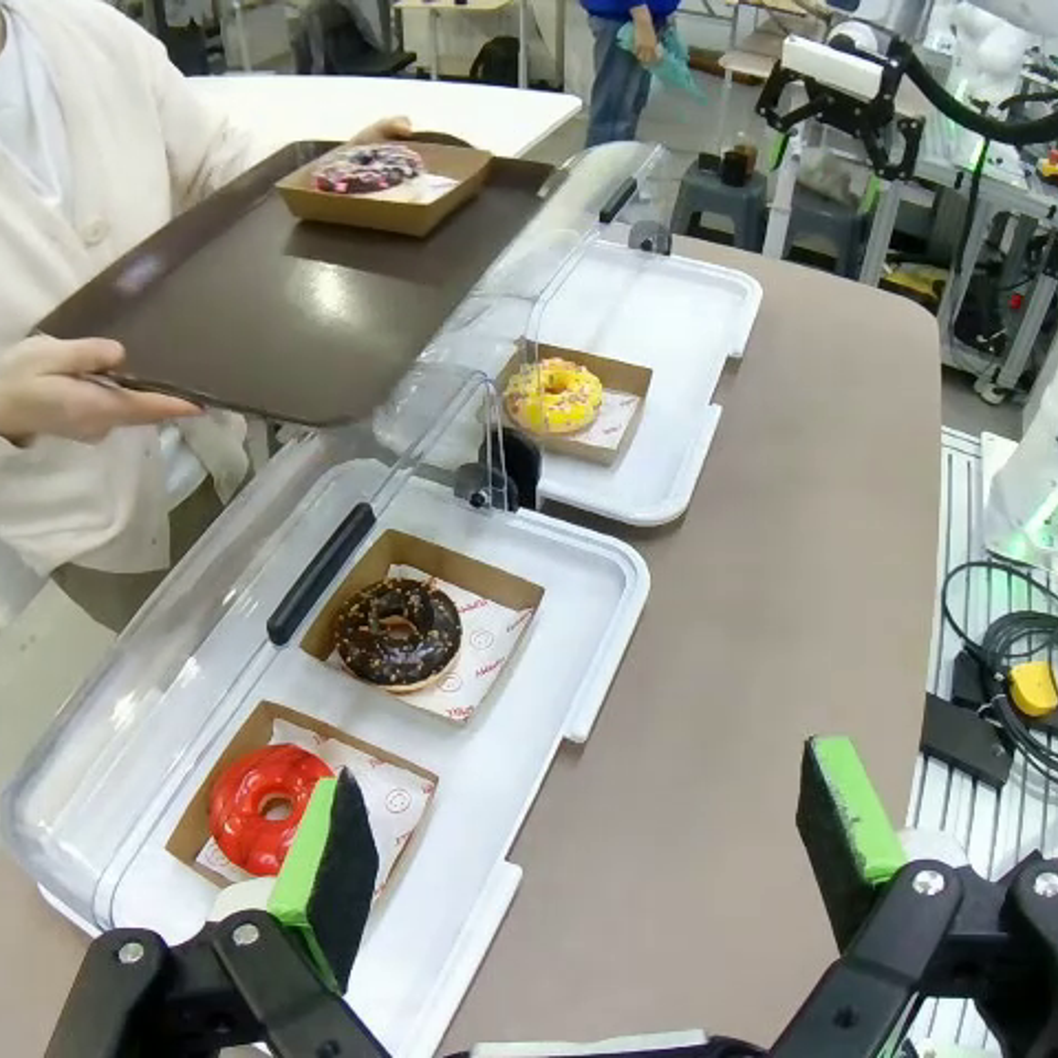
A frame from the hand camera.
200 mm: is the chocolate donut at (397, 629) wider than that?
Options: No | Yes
No
